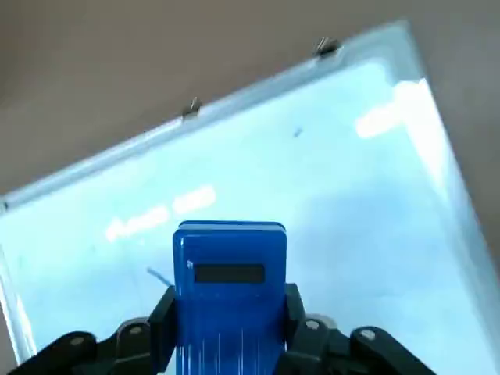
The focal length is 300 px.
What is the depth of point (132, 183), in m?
0.275
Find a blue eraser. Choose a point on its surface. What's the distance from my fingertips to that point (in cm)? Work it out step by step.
Where the fingertips would meet: at (234, 294), depth ≈ 15.6 cm
Blue eraser: at (230, 263), depth ≈ 13.3 cm
Forward = object depth - fingertip depth = 13.3 - 15.6 = -2.3 cm
Right of the fingertips ≈ -0.1 cm
Down from the fingertips ≈ -2.2 cm
Distance = √(forward² + right² + down²) = √((-2.3)² + (-0.1)² + (-2.2)²) = 3.2 cm
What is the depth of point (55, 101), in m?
0.306
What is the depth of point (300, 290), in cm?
24.0
